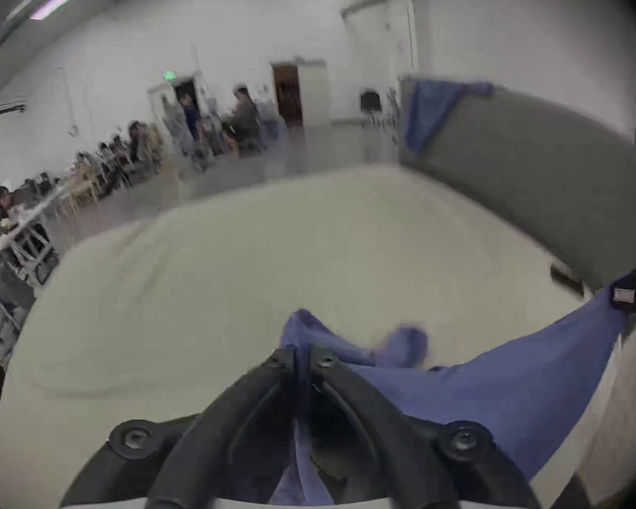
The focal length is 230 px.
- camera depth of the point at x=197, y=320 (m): 0.463
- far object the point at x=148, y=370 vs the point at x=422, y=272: point at x=422, y=272
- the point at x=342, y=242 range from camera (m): 0.675
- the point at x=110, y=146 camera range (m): 3.167
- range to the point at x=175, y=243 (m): 0.713
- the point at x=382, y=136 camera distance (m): 4.969
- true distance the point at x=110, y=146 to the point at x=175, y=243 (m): 5.220
